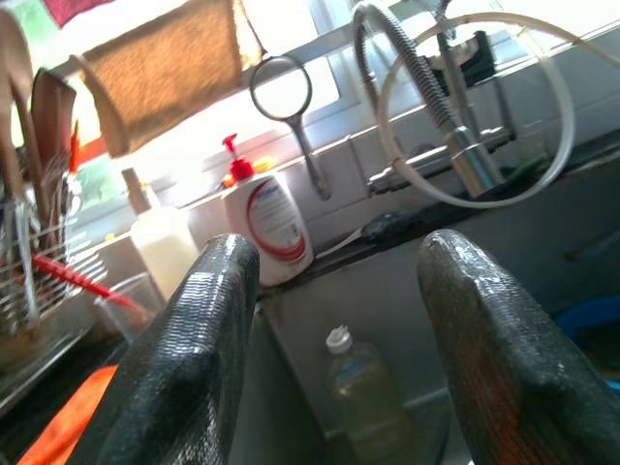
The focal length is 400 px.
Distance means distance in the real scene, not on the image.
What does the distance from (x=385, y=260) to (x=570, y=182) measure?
23.3 centimetres

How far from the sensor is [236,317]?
0.07 meters

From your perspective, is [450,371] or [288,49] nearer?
[450,371]

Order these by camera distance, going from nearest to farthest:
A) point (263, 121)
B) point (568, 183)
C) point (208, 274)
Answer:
point (208, 274) < point (568, 183) < point (263, 121)

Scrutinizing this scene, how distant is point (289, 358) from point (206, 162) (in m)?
0.32

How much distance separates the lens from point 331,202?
0.52 m

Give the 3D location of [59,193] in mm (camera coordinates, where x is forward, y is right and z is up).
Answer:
(470, -312, 46)

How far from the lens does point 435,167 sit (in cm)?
45.3

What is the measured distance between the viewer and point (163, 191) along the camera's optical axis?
0.60 m

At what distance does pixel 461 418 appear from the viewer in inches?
3.10

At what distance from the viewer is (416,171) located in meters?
0.46

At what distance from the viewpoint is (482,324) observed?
0.215 feet

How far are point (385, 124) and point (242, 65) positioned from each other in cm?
19.7

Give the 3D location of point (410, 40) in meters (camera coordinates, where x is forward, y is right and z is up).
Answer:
(0.292, 0.074, 0.145)

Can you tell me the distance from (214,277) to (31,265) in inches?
16.33

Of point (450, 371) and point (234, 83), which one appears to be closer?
point (450, 371)

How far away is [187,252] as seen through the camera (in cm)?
49.5

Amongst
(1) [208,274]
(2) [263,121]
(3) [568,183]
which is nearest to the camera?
(1) [208,274]

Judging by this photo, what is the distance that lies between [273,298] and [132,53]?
0.35m

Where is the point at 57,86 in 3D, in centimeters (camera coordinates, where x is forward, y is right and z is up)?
(46.7, -31.2, 17.6)

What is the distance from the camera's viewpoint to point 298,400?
474 mm

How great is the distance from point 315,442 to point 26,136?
1.632 feet

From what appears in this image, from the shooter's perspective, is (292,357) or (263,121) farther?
(263,121)
